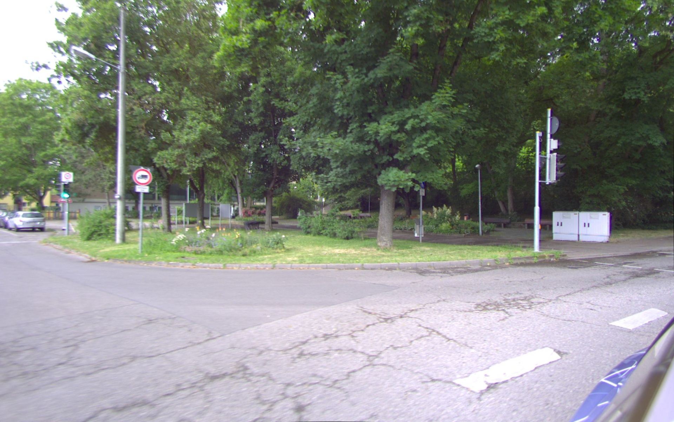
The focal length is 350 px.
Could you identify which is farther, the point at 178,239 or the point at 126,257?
the point at 178,239

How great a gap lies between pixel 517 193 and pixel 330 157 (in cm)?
3050

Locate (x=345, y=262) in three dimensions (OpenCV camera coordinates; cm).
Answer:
(35, 149, 982)

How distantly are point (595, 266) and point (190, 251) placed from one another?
12576mm

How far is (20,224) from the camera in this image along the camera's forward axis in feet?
83.4

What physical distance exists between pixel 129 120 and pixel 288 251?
12934 mm

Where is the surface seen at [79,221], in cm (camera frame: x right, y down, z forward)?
(-1328, 73, 1826)

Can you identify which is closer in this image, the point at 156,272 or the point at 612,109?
the point at 156,272

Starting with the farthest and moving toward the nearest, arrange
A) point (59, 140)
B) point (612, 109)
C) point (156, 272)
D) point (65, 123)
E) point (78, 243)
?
point (59, 140) → point (65, 123) → point (78, 243) → point (612, 109) → point (156, 272)

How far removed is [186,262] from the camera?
10594 millimetres

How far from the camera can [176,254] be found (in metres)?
12.1

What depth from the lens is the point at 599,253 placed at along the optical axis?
11.9 metres

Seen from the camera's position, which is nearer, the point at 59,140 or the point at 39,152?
the point at 59,140

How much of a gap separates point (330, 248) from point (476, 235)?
10.7 metres

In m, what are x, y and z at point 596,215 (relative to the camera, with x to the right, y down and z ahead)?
(12.68, 0.38, 16.74)

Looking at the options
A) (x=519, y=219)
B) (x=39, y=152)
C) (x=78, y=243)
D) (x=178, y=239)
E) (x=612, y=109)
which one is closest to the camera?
(x=178, y=239)

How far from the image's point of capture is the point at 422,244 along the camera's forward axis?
1488 cm

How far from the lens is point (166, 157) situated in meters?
17.9

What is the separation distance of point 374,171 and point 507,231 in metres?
14.5

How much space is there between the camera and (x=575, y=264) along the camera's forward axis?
31.8 feet

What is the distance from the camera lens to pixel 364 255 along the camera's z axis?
11.6 metres

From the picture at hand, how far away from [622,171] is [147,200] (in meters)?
62.7

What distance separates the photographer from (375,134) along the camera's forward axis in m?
12.0
